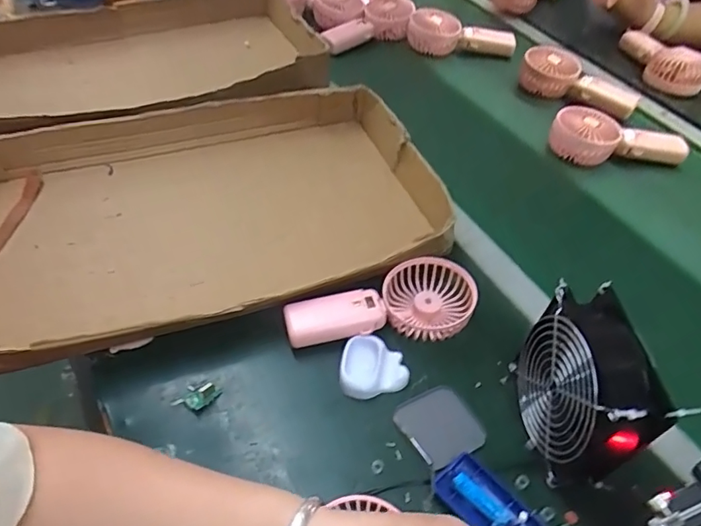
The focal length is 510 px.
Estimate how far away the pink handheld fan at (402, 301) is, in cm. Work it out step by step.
Edges: (284, 307), (478, 296)
Physical span ≈ 19.2 cm
Span in the image = √((478 - 284)² + (307 - 296)²) = 194 px
Depth = focal length · physical span / span in the image = 510 · 19.2 / 194 = 50.5 cm
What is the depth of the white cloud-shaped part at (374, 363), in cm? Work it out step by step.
Edges: (339, 370), (409, 371)
Physical span ≈ 6.6 cm
Span in the image = √((409 - 339)² + (371 - 370)²) = 70 px
Depth = focal length · physical span / span in the image = 510 · 6.6 / 70 = 48.1 cm
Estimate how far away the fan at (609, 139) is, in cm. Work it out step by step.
Edges: (552, 123), (681, 164)
Physical span ≈ 18.9 cm
Span in the image = √((681 - 552)² + (164 - 123)²) = 135 px
Depth = focal length · physical span / span in the image = 510 · 18.9 / 135 = 71.4 cm
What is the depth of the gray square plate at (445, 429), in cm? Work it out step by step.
Edges: (417, 396), (462, 455)
Physical span ≈ 6.6 cm
Span in the image = √((462 - 417)² + (455 - 396)²) = 74 px
Depth = focal length · physical span / span in the image = 510 · 6.6 / 74 = 45.5 cm
